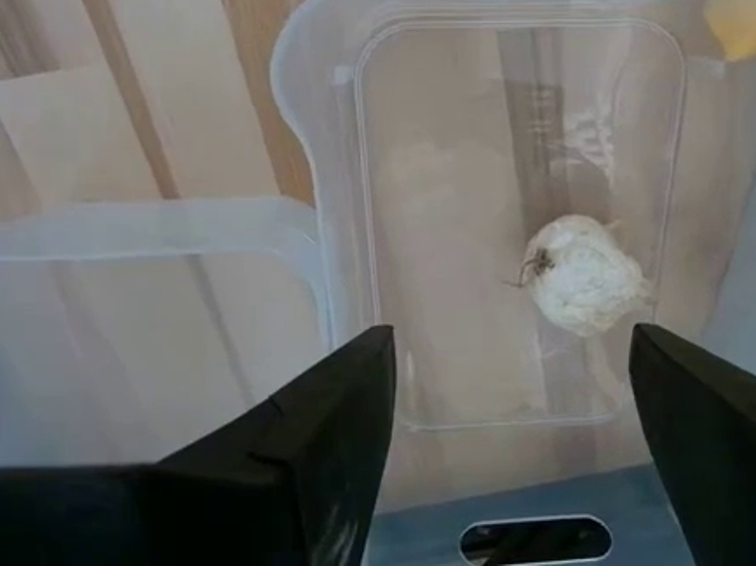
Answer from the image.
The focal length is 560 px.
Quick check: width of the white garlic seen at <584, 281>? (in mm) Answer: 34
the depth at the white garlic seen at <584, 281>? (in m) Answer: 0.194
